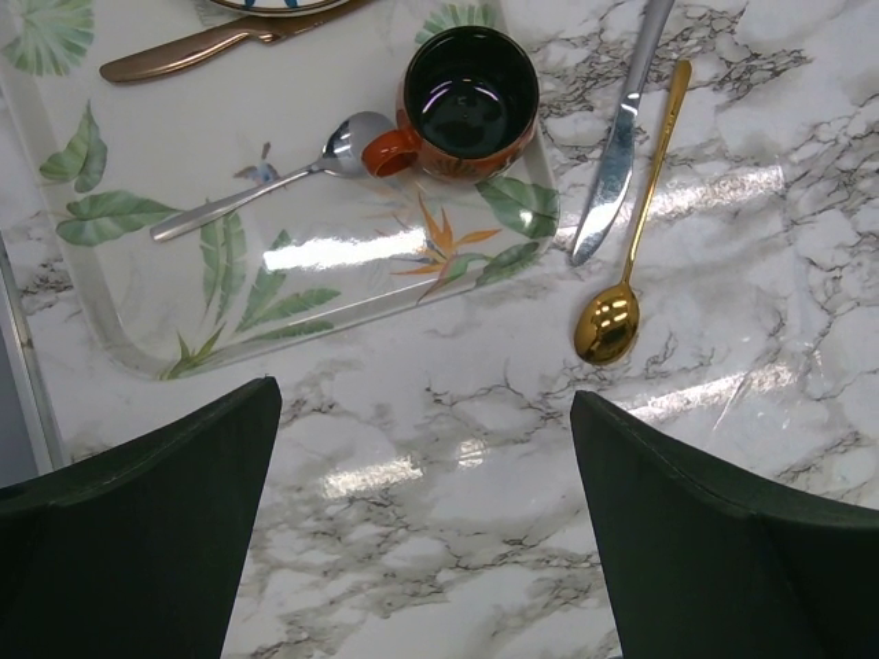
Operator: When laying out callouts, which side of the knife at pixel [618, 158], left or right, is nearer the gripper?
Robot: Left.
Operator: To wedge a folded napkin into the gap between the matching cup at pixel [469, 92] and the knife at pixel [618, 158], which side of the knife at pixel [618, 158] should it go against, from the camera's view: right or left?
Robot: Left.
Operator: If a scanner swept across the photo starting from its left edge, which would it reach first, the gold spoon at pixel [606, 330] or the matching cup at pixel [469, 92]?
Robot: The matching cup.
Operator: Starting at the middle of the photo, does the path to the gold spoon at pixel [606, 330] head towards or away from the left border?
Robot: Away from.
